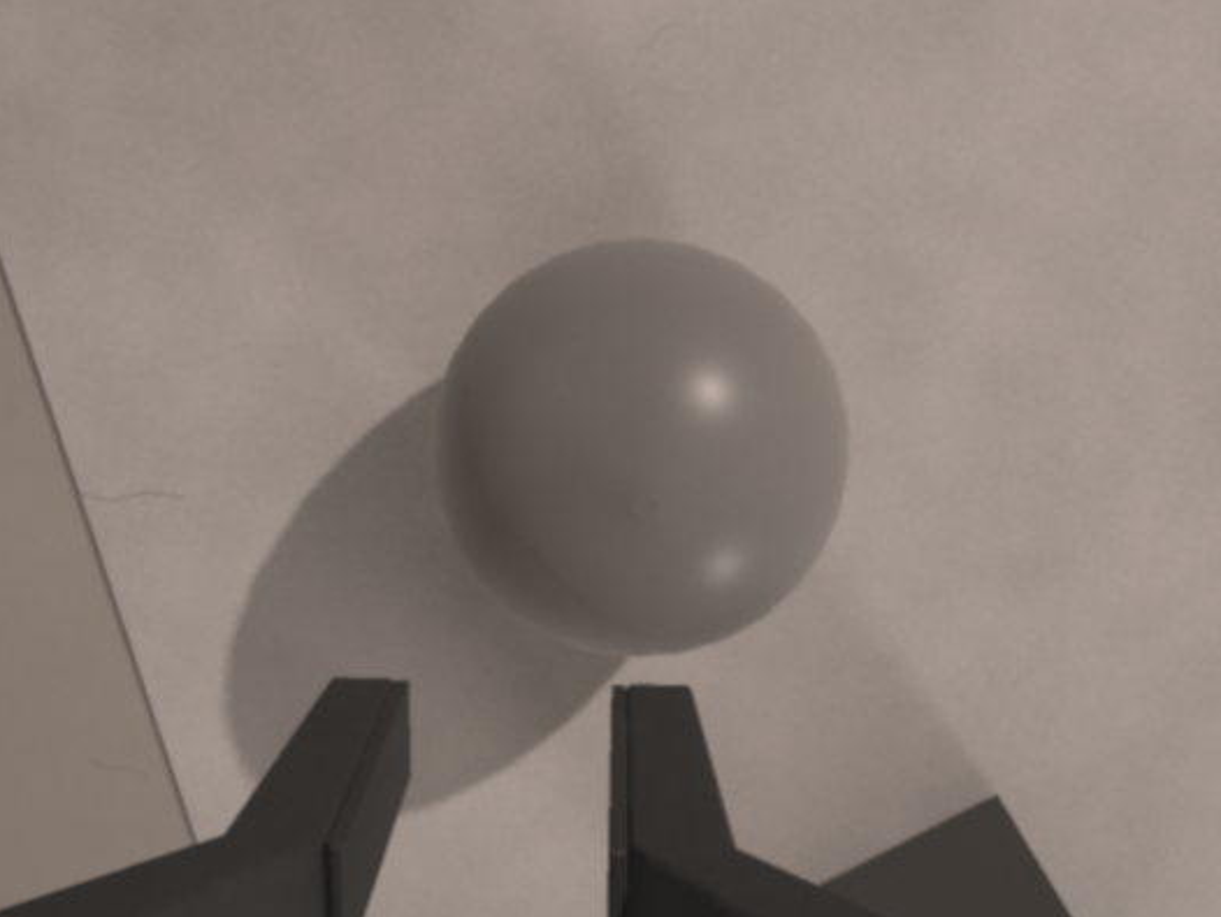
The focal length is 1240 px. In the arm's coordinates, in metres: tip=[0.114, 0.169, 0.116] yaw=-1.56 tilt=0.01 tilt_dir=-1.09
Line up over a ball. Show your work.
Ball: pixel (641, 446)
Where the gripper would land: (529, 614)
Error right in the image ≈ 0.013 m
Error up in the image ≈ 0.025 m
Image right, in the arm's axes = (cos(yaw), sin(yaw)) = (cos(-1.56), sin(-1.56)) = (0.011, -1.000)
Image up, in the arm's axes = (-sin(yaw), cos(yaw)) = (1.000, 0.011)
Move = error right * image right + error up * image up = 0.013 * (0.011, -1.000) + 0.025 * (1.000, 0.011) = (0.025, -0.013) m
Goal = tip + move = (0.114, 0.169) + (0.025, -0.013) = (0.139, 0.156) m
Length of the move = sqrt(0.025^2 + (-0.013)^2) = 0.028 m
Lined up before the move (within 0.02 m)? 0.028 >= 0.02, so no
